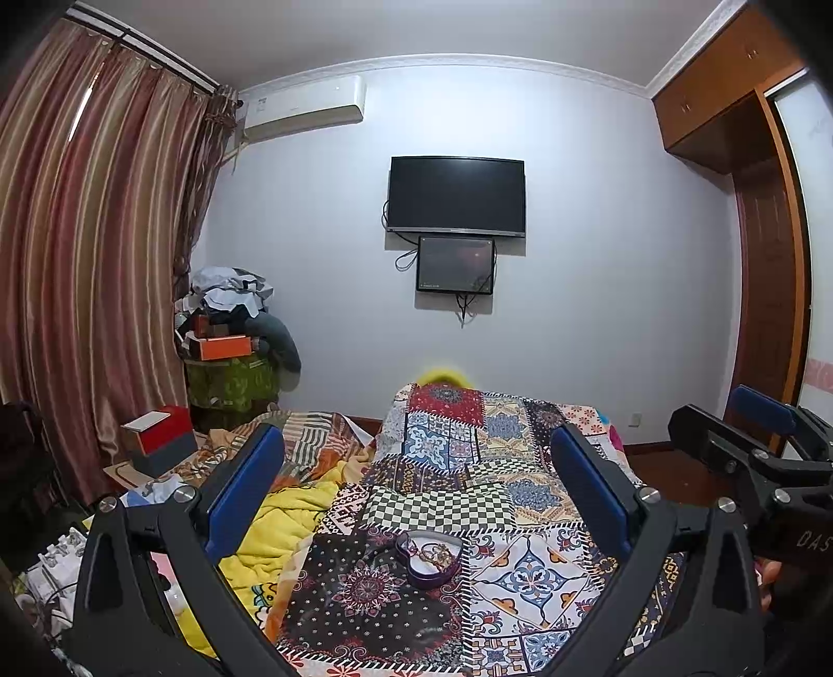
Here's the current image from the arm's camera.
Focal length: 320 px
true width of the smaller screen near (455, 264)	0.41 m
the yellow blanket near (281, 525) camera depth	0.48 m
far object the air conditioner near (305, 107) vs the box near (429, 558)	the air conditioner
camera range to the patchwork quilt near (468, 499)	0.53 m
